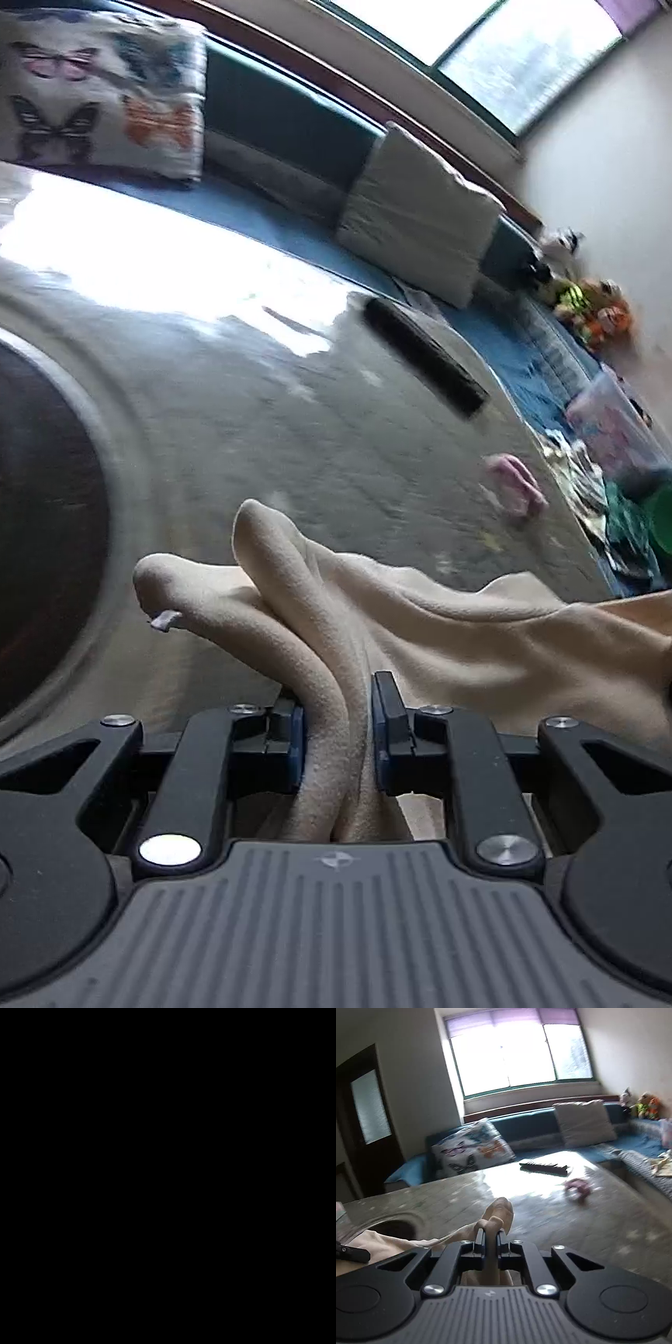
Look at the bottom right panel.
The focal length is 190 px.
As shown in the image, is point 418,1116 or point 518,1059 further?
point 518,1059

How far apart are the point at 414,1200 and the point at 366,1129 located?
8.024ft

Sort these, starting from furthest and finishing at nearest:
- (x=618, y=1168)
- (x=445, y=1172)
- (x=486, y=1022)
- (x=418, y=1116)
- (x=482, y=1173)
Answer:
(x=486, y=1022) → (x=418, y=1116) → (x=445, y=1172) → (x=618, y=1168) → (x=482, y=1173)

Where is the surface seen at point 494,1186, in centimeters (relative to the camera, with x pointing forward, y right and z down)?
(52.3, -2.6, 2.9)

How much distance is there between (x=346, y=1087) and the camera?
179.8 centimetres

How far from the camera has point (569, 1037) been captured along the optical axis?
7.535 feet

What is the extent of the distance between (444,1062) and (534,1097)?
1314mm

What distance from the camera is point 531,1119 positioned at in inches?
74.20

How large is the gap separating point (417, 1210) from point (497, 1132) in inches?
55.31

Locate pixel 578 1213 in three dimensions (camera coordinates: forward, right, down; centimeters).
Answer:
(33.9, 14.2, 7.0)

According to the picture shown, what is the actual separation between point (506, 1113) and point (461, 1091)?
2.527 feet

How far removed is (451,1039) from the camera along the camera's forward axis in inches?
87.11

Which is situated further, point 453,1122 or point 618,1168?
point 453,1122

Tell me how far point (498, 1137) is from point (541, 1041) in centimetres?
187.6

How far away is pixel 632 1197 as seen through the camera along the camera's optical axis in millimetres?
338

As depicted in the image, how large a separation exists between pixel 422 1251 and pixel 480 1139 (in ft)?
5.425

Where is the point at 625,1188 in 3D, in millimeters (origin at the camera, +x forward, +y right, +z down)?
(377, 280, 24)

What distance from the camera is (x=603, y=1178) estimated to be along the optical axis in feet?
1.446

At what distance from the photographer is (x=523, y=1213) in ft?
1.247

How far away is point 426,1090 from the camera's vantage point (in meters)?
1.814

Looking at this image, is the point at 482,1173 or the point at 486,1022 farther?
the point at 486,1022

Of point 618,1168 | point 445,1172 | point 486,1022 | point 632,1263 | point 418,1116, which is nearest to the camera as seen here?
point 632,1263

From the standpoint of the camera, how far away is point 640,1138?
1.587m
